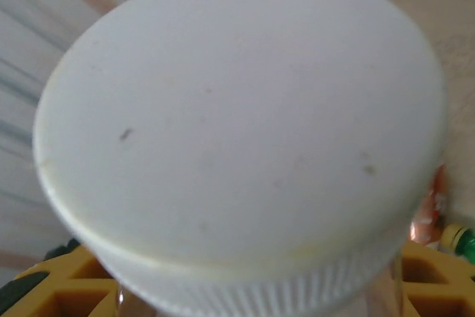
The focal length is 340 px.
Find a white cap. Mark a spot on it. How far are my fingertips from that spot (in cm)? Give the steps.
Where the fingertips would meet: at (259, 235), depth ~ 9.4 cm
White cap: at (238, 132), depth ~ 5.2 cm
Forward = object depth - fingertip depth = 5.2 - 9.4 = -4.2 cm
Right of the fingertips ~ -0.3 cm
Down from the fingertips ~ -3.1 cm
Total distance = sqrt(forward**2 + right**2 + down**2) = sqrt((-4.2)**2 + (-0.3)**2 + (-3.1)**2) = 5.2 cm
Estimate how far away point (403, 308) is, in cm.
5.8
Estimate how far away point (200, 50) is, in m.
0.06
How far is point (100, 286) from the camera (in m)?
0.06
